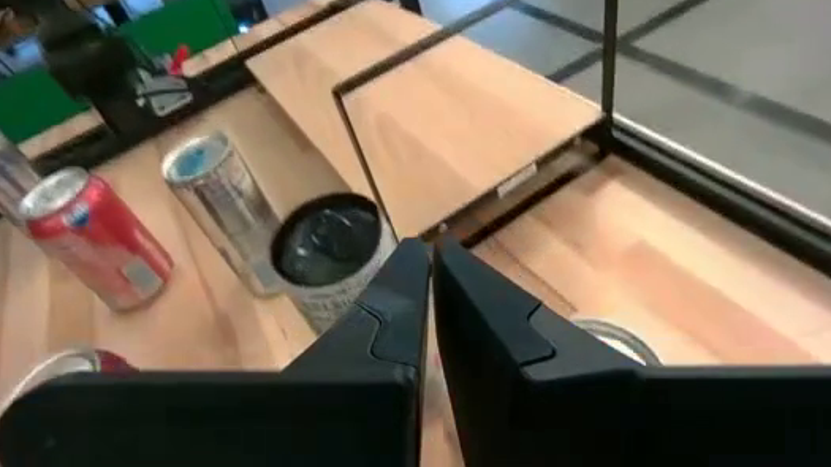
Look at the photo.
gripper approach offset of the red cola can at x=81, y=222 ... 0.253 m
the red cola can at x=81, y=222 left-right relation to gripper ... Left
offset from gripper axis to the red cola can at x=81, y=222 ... Left by 0.243 m, then down by 0.112 m
